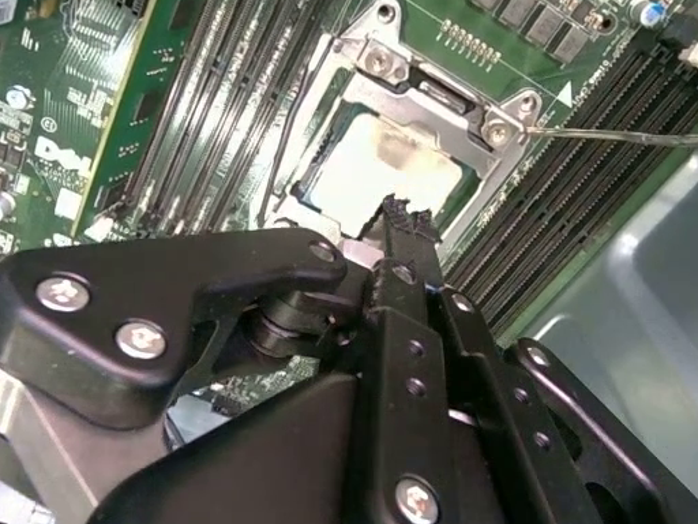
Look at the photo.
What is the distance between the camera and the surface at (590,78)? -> roughly 18 centimeters
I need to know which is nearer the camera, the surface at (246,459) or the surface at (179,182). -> the surface at (246,459)
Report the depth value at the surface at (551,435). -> roughly 9 centimeters
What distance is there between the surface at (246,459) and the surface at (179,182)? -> roughly 15 centimeters
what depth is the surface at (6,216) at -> roughly 21 centimeters
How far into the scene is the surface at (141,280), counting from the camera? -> roughly 8 centimeters
